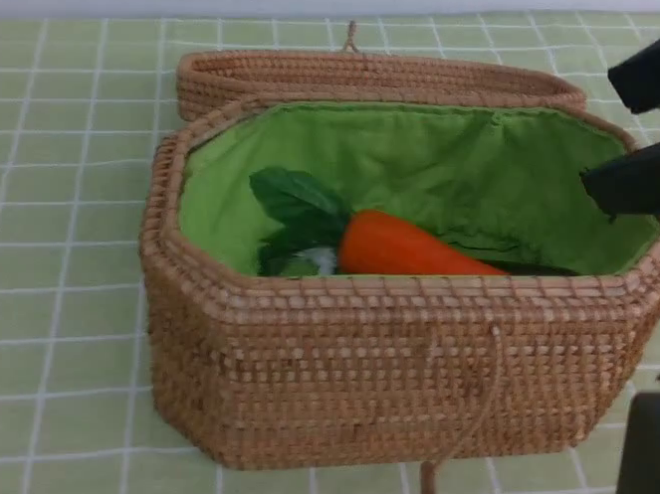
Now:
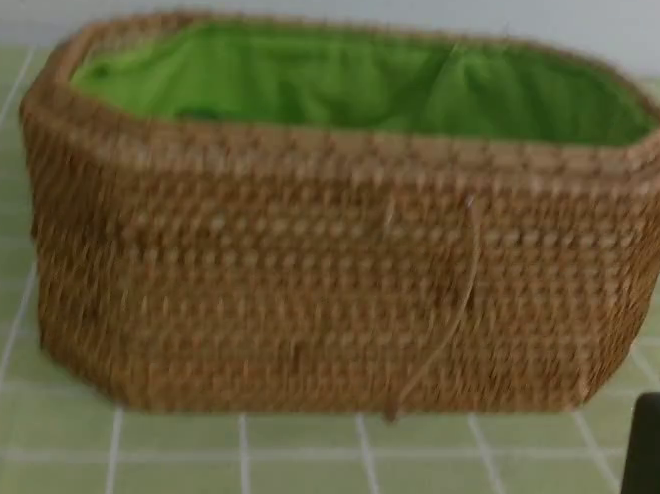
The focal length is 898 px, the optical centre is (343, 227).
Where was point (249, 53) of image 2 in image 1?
[314, 124]
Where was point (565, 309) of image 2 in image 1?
[568, 391]
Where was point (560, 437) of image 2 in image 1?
[559, 476]
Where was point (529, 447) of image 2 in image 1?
[533, 487]
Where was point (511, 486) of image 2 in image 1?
out of view
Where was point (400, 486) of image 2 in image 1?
out of view
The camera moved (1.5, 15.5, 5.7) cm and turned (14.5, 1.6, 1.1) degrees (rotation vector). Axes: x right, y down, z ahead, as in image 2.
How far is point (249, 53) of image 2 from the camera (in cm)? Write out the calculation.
In image 1: (314, 124)
Lens distortion: small
Corrected for the turn = (314, 124) rotated by (-14.5, -1.6, -1.1) degrees = (289, 353)
Parallax in y = 353 - 53 = 300 px
Pixels from centre = 353 - 227 = 126 px
Depth = (focal length * move down - pixels from centre * move ahead) / parallax = (898 * 15.5 - 126 * 5.7) / 300 = (13919 - 718.2) / 300 = 13200.8 / 300 = 44.0 cm
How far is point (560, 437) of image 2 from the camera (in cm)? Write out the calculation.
In image 1: (559, 476)
Lens distortion: small
Corrected for the turn = (559, 476) rotated by (-14.5, -1.6, -1.1) degrees = (563, 738)
Parallax in y = 738 - 437 = 301 px
Pixels from centre = 738 - 227 = 511 px
Depth = (focal length * move down - pixels from centre * move ahead) / parallax = (898 * 15.5 - 511 * 5.7) / 301 = (13919 - 2912.7) / 301 = 11006.3 / 301 = 36.6 cm
